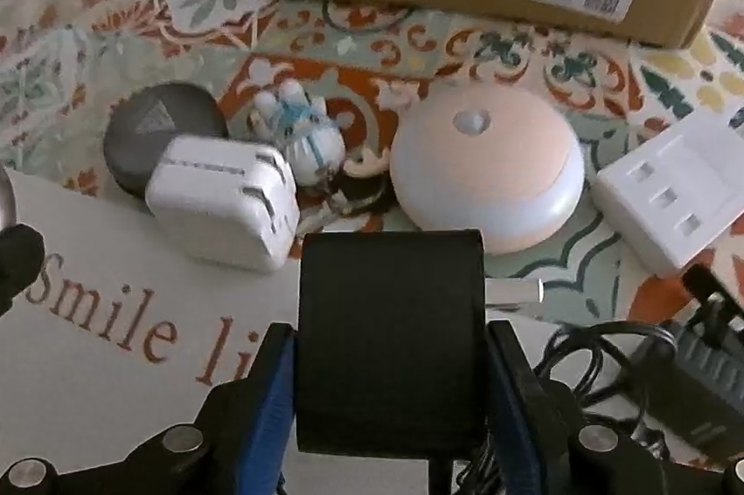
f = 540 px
[request] Looking at the black power adapter, how wide is it?
A) 3.9 cm
B) 1.9 cm
[reply] A
[request] How far away from the viewer does the black power adapter sit?
A) 22.7 cm
B) 10.9 cm
C) 47.4 cm
D) 5.2 cm
[reply] B
